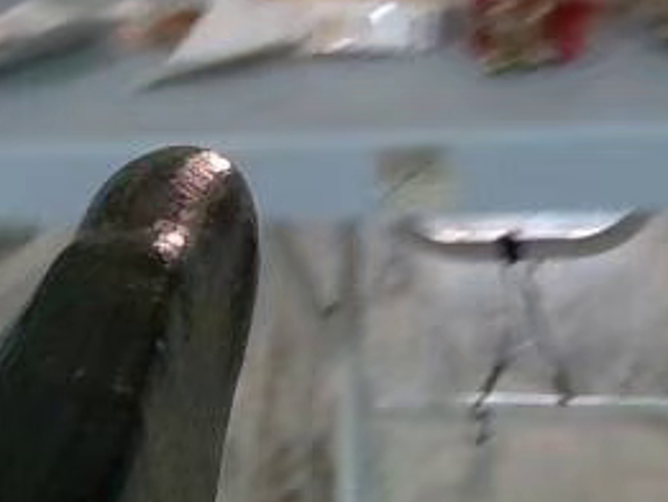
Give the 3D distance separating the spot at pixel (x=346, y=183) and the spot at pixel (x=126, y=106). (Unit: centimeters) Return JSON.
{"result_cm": 14}

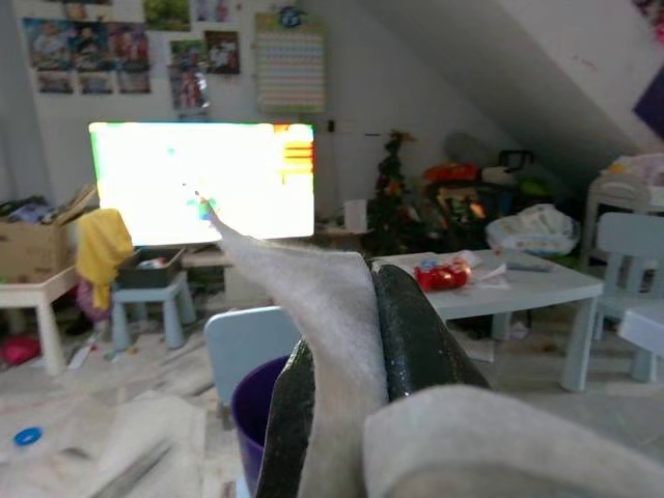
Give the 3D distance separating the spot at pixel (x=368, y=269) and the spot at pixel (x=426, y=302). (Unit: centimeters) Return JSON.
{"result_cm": 2}

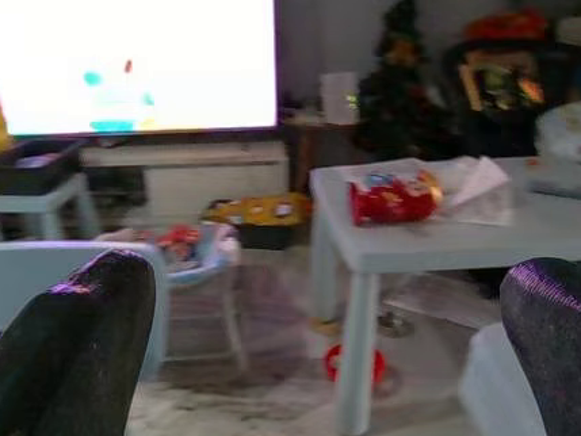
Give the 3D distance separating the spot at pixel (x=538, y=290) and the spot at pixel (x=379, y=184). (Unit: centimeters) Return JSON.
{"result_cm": 105}

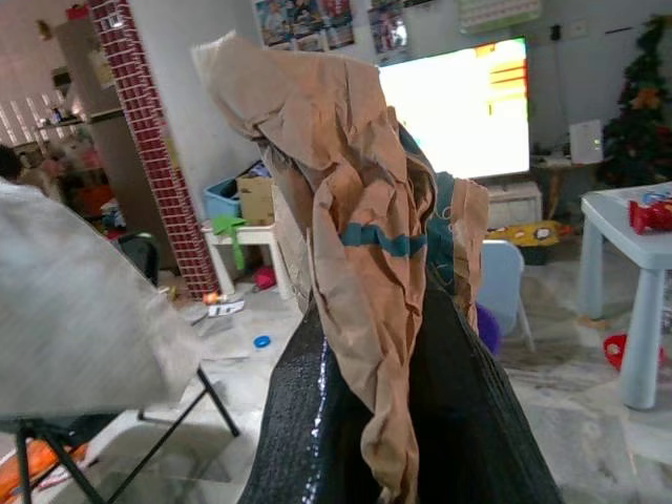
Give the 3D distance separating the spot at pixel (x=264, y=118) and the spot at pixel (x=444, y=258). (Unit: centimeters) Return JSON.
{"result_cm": 5}

